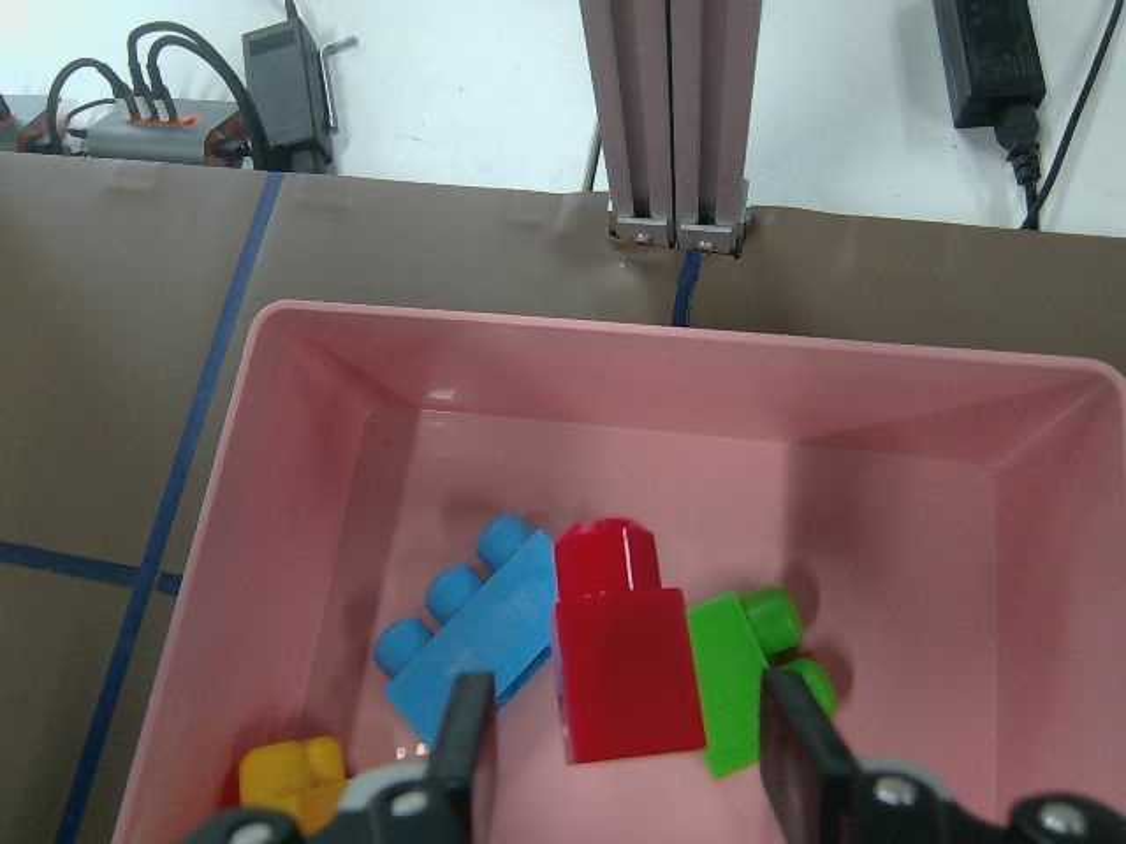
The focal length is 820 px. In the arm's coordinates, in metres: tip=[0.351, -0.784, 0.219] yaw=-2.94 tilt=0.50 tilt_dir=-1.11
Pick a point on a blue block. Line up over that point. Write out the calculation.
Blue block: at (498, 616)
Going straight down, the gripper lands at: (634, 718)
Gap right in the picture ≈ -0.067 m
Gap up in the picture ≈ 0.045 m
Picture right, in the arm's axes = (cos(yaw), sin(yaw)) = (cos(-2.94), sin(-2.94)) = (-0.980, -0.200)
Picture up, in the arm's axes = (-sin(yaw), cos(yaw)) = (0.200, -0.980)
Move = gap right × picture right + gap up × picture up = -0.067 × (-0.980, -0.200) + 0.045 × (0.200, -0.980) = (0.075, -0.031) m
Goal = tip + move = (0.351, -0.784) + (0.075, -0.031) = (0.426, -0.815) m
Length of the move = √(0.075² + (-0.031)²) = 0.081 m
Lined up already (within 0.02 m)? 0.081 ≥ 0.02, so no
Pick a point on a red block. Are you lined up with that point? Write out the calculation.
Red block: at (623, 649)
Going straight down, the gripper lands at: (634, 718)
Gap right in the picture ≈ -0.002 m
Gap up in the picture ≈ 0.015 m
Picture right, in the arm's axes = (cos(yaw), sin(yaw)) = (cos(-2.94), sin(-2.94)) = (-0.980, -0.200)
Picture up, in the arm's axes = (-sin(yaw), cos(yaw)) = (0.200, -0.980)
Move = gap right × picture right + gap up × picture up = -0.002 × (-0.980, -0.200) + 0.015 × (0.200, -0.980) = (0.005, -0.014) m
Goal = tip + move = (0.351, -0.784) + (0.005, -0.014) = (0.356, -0.798) m
Length of the move = √(0.005² + (-0.014)²) = 0.015 m
Lined up (within 0.02 m)? 0.015 < 0.02, so yes
